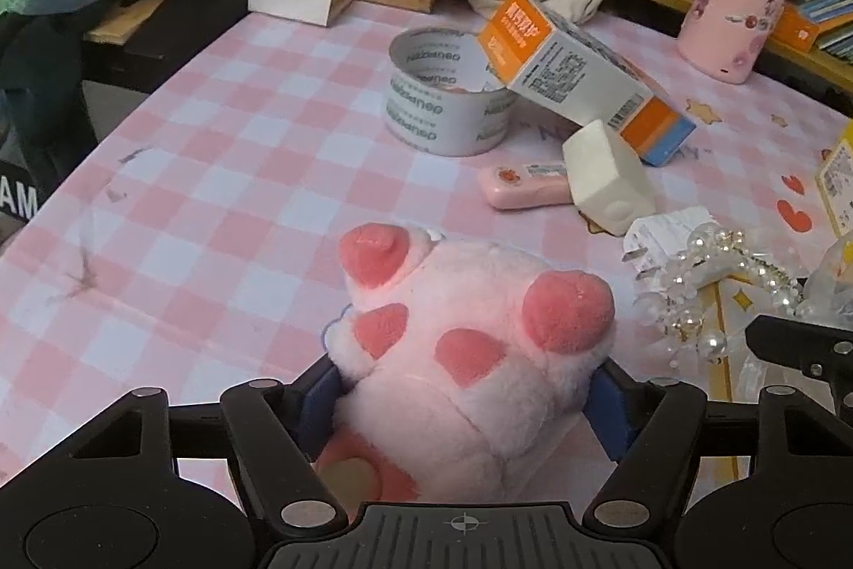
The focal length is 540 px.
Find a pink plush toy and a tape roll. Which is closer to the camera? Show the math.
Pink plush toy: at (465, 343), depth ≈ 11.8 cm
Tape roll: at (444, 91), depth ≈ 27.9 cm
Compare the depths: 11.8 < 27.9
Closer to the camera: pink plush toy
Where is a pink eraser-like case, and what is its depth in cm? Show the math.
Position in the image: (523, 184)
Edge pixels: (522, 164), (527, 209)
Size in pixels = √((527 − 522)² + (209 − 164)²) = 45 px
Real size ≈ 2.4 cm
Distance from the camera = focal length × real size ÷ size in pixels = 540 × 2.4 ÷ 45 = 28.8 cm
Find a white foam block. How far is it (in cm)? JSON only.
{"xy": [609, 178], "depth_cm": 26.1}
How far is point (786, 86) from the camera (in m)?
0.521
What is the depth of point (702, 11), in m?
0.453
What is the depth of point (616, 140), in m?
0.288
